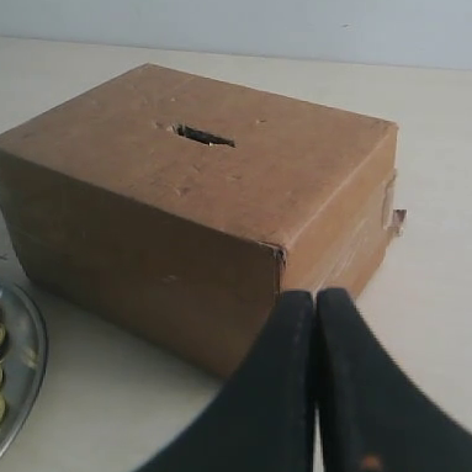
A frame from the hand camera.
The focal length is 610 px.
Operator: Where does the silver plate at column 24, row 359 sit, left or right, with respect to the gripper?
Robot: Left.
Operator: Which way is the box at column 171, row 199 from the gripper, left or right?
Robot: Left.
